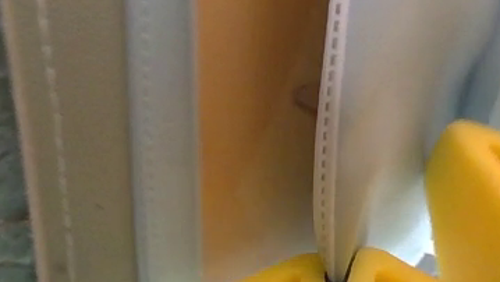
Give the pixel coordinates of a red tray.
red tray not visible
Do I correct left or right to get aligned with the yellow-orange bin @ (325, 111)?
no yellow-orange bin in view
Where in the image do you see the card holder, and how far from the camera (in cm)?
(14, 20), 6 centimeters
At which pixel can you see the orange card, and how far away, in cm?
(254, 48), 8 centimeters
